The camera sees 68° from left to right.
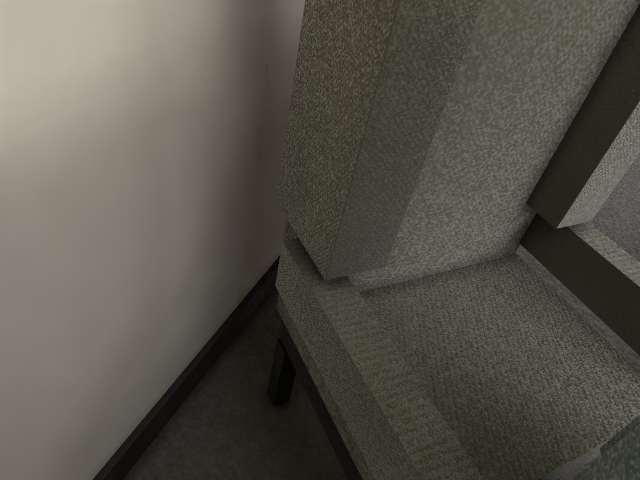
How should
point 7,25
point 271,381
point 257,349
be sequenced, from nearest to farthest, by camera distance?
point 7,25
point 271,381
point 257,349

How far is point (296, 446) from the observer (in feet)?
4.623

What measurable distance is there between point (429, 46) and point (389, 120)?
0.114 meters

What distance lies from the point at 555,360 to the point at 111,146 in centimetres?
107.3

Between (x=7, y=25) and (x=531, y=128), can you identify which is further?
(x=531, y=128)

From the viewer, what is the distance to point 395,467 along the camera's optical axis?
0.728 m

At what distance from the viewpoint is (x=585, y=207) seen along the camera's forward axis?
118.1 centimetres

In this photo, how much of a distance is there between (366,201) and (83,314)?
0.542m

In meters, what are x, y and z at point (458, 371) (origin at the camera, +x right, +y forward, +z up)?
(0.312, 1.061, -0.296)

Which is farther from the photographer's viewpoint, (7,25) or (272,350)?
(272,350)

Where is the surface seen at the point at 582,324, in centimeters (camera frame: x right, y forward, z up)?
(69.7, 125.1, -22.4)

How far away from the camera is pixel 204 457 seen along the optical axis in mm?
1338

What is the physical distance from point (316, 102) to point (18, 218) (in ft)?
1.598

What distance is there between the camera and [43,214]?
0.666 metres

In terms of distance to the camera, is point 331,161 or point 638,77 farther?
point 638,77

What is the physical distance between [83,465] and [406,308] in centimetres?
83.2

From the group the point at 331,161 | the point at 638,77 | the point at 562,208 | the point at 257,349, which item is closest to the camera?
the point at 331,161

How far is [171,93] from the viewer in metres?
0.821

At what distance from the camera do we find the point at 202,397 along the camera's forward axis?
1473 millimetres

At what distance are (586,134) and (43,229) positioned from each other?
1.108 metres

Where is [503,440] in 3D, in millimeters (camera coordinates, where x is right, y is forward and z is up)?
(370, 951, -404)

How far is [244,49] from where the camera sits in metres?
0.986

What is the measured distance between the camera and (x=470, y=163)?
1042 mm
